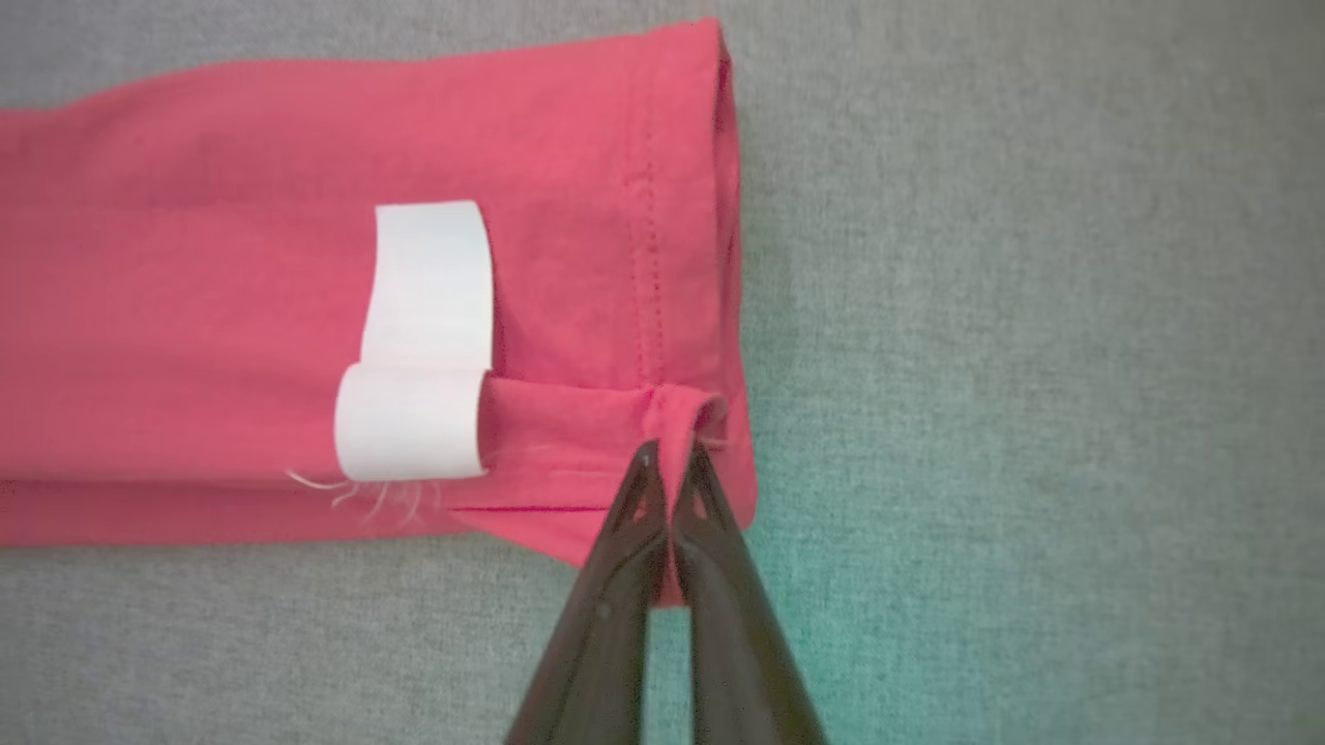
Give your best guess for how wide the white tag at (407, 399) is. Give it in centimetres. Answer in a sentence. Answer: Measured across, the white tag at (407, 399) comes to 3 cm.
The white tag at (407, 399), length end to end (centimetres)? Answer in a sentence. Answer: Tip to tip, the white tag at (407, 399) measures about 6 cm.
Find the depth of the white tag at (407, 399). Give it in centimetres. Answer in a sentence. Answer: The estimated depth of the white tag at (407, 399) from the camera is 10 cm.
